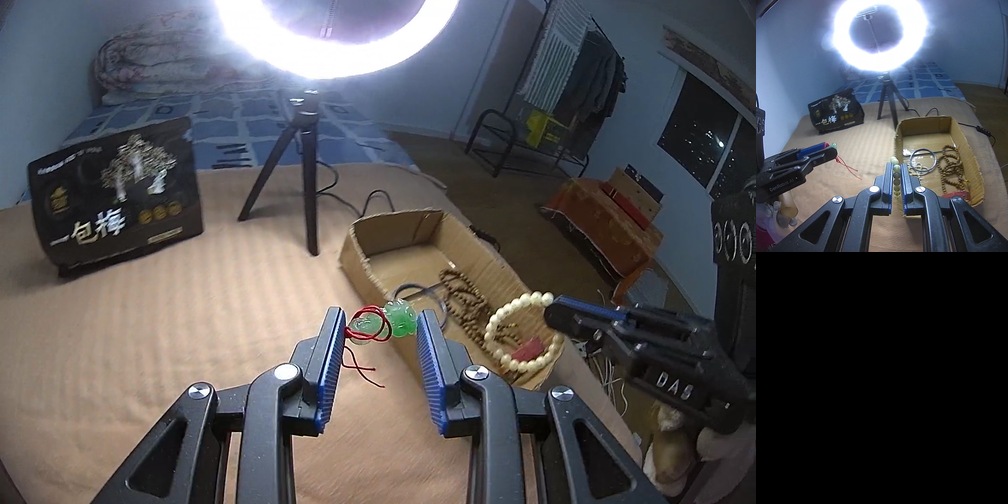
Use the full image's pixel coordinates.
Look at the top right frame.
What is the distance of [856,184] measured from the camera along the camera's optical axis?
0.291 metres

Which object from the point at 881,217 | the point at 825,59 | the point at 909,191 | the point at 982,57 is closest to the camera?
the point at 909,191

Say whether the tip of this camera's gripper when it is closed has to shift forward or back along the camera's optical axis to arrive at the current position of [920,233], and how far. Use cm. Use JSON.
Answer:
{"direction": "forward", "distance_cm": 3.6}

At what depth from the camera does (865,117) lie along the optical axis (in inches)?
20.84

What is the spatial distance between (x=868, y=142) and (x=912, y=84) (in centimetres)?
54.5

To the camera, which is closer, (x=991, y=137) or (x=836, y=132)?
(x=836, y=132)

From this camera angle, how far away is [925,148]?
319 mm

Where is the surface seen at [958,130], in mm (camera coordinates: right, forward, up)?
(207, 279, -10)

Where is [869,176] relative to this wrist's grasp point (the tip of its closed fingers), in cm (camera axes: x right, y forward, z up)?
(-5.0, 17.8, -8.8)

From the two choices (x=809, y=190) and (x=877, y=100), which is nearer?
(x=809, y=190)

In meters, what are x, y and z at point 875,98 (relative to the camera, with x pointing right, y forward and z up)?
(-0.038, 0.691, 0.165)

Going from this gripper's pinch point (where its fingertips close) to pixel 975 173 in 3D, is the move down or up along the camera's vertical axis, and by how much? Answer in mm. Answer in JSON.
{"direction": "down", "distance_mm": 53}

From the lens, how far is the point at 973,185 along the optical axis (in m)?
0.177

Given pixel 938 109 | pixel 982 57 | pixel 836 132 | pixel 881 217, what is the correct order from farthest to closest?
pixel 982 57 → pixel 836 132 → pixel 938 109 → pixel 881 217

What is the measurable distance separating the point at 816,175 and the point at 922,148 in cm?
36.0

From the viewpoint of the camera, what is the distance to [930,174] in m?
0.258

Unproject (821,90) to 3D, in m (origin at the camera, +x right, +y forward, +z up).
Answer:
(-0.521, 0.889, 0.307)

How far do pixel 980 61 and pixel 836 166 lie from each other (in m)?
1.960

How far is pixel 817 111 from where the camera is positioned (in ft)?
1.536

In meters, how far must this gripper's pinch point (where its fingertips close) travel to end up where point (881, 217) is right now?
0.180

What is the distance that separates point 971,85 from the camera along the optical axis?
1.286 metres

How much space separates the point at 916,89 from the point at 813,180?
67.9cm

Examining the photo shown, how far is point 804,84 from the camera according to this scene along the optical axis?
70.5 cm

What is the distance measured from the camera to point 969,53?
1049 millimetres

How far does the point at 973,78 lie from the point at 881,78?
5.514 ft

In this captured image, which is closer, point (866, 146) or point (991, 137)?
point (866, 146)

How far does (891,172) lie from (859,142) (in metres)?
0.325
